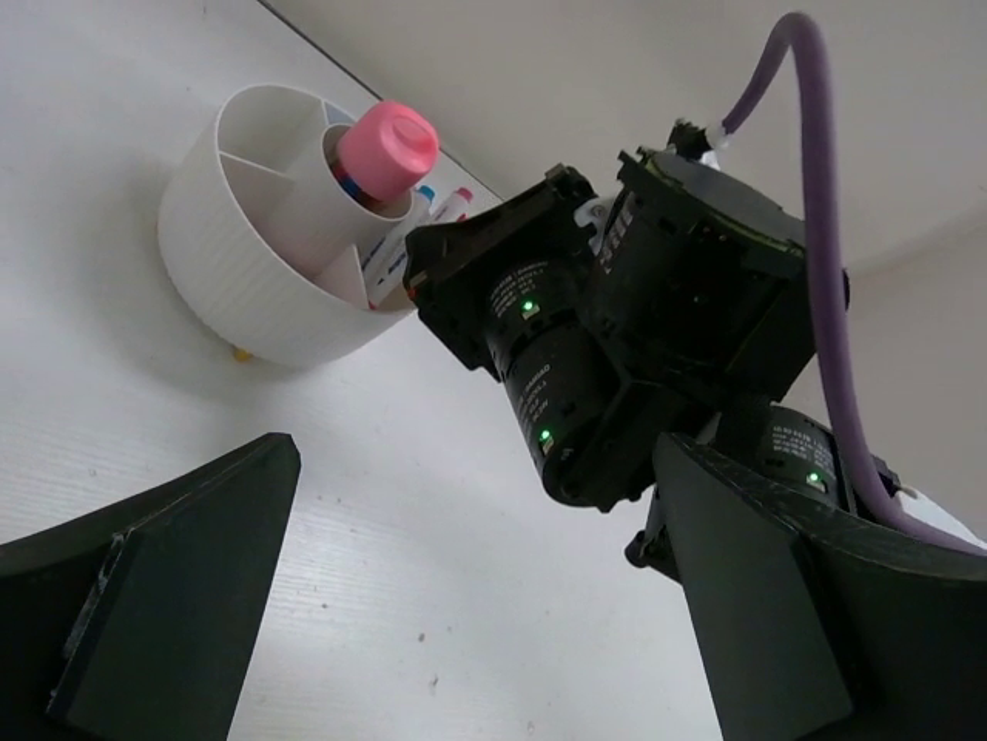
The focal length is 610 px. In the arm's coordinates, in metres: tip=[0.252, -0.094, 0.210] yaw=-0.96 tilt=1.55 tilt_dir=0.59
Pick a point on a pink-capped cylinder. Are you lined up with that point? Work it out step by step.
Pink-capped cylinder: at (389, 150)
Spot straight below the gripper: (148, 616)
Error right in the image ≈ -0.005 m (measured in the arm's xy plane; from this camera angle, the point appears right of the landing spot)
Error up in the image ≈ 0.190 m
Image right, in the arm's axes = (cos(yaw), sin(yaw)) = (cos(-0.96), sin(-0.96)) = (0.574, -0.819)
Image up, in the arm's axes = (-sin(yaw), cos(yaw)) = (0.819, 0.574)
Move = error right * image right + error up * image up = -0.005 * (0.574, -0.819) + 0.190 * (0.819, 0.574) = (0.153, 0.113) m
Target = tip + move = (0.252, -0.094) + (0.153, 0.113) = (0.405, 0.019) m
Length of the move = sqrt(0.153^2 + 0.113^2) = 0.190 m
Lined up (within 0.02 m)? 0.190 >= 0.02, so no
